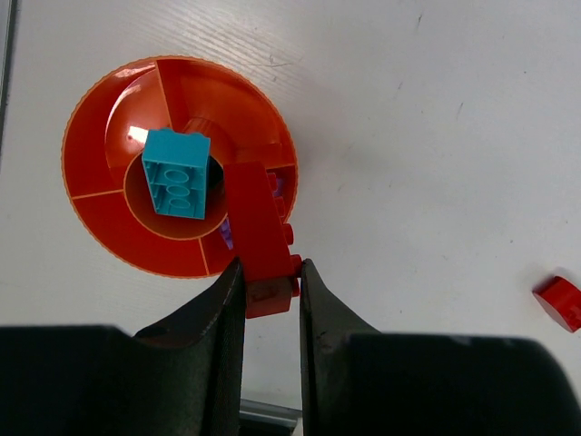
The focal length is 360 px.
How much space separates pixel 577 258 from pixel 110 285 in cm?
51.0

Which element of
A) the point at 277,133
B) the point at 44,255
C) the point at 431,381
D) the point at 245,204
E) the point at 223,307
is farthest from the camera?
the point at 44,255

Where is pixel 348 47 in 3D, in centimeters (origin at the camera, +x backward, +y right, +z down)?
(-30.0, 5.0, -14.6)

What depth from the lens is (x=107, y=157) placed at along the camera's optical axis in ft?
0.91

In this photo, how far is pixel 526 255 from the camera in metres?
0.39

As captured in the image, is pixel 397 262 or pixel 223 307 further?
pixel 397 262

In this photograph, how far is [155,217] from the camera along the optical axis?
0.736 feet

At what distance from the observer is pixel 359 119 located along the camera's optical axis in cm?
32.2

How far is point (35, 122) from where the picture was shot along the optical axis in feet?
0.96

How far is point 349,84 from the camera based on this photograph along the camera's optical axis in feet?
1.02

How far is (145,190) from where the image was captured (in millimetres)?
223

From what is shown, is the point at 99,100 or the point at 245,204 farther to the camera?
the point at 99,100

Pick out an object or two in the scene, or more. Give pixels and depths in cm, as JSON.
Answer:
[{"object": "long red brick", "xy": [260, 218], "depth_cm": 15.0}, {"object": "orange bowl", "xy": [92, 210], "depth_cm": 23.9}, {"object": "teal brick", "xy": [177, 173], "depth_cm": 19.4}]

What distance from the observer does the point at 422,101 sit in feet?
1.06

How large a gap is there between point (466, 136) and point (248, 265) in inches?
11.44

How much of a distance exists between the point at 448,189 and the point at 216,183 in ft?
0.79

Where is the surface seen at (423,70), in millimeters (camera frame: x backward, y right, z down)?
(-313, 119, -133)

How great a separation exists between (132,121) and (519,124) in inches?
13.82
